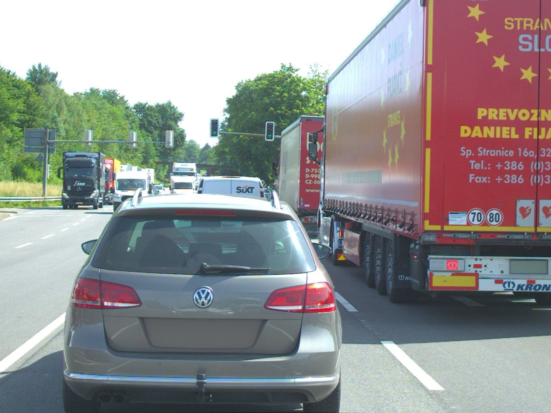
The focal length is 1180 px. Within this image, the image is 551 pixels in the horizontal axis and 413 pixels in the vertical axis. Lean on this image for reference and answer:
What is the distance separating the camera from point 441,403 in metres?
8.56

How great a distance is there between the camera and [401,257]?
629 inches

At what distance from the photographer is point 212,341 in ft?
21.8

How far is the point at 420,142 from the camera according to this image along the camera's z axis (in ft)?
45.6

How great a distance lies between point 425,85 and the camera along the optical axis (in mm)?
13492

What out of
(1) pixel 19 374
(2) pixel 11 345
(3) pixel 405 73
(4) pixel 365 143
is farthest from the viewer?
(4) pixel 365 143

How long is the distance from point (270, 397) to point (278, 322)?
416mm

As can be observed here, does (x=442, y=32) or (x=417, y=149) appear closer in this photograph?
(x=442, y=32)

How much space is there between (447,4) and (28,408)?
6858mm

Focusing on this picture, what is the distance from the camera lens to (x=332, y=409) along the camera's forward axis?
720cm

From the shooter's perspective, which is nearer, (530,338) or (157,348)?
(157,348)

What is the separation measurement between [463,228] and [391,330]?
137cm

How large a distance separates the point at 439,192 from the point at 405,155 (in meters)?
2.38

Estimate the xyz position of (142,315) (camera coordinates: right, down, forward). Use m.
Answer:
(-0.74, 0.60, 6.58)

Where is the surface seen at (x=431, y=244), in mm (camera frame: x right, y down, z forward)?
(1719, 413, 13059)

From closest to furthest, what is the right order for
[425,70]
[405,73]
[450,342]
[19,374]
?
[19,374] < [450,342] < [425,70] < [405,73]

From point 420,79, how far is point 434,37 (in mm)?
1228

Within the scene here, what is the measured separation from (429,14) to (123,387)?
26.5ft

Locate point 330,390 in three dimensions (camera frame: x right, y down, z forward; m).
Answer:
(0.31, 1.03, 6.66)

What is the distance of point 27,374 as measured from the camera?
9.42m

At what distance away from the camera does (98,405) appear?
7.09 meters

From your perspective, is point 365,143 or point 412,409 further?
point 365,143

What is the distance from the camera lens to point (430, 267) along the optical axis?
1323 centimetres
